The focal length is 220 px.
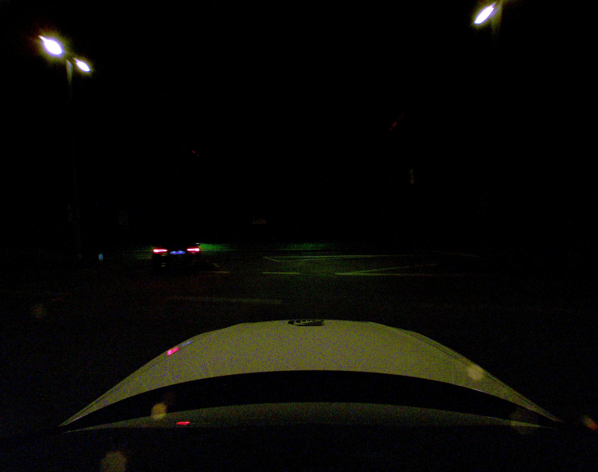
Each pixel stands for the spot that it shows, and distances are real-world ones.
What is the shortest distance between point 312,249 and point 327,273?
13.5 m

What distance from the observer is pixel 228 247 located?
23248 millimetres

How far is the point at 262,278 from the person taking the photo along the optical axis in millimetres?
8049

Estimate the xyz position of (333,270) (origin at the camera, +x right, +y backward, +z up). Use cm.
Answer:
(127, -948, -151)

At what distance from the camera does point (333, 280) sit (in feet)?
24.4

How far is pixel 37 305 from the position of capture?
5227mm

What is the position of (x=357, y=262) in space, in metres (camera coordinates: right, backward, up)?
(2.83, -11.79, -1.46)

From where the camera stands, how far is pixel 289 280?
7536 millimetres

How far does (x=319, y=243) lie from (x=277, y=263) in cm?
1158

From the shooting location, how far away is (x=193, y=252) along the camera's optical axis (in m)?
9.09

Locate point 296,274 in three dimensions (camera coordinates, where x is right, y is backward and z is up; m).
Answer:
(-0.26, -8.53, -1.51)

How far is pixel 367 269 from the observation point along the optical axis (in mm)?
9695

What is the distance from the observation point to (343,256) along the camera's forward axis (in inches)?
603

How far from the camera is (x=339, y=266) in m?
10.5
